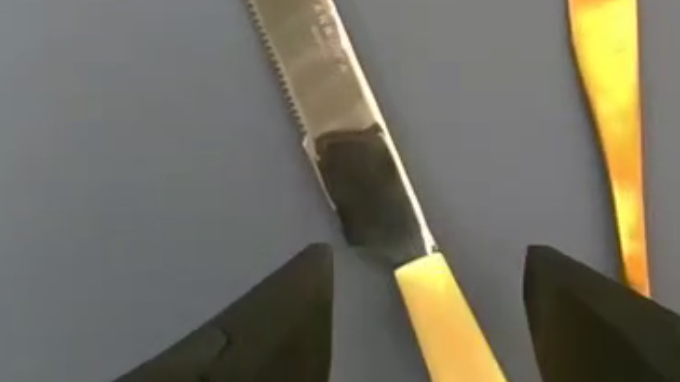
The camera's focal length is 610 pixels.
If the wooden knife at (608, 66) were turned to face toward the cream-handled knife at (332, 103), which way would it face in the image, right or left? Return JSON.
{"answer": "left"}
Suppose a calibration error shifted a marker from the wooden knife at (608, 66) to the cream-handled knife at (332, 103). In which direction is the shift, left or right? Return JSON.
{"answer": "left"}
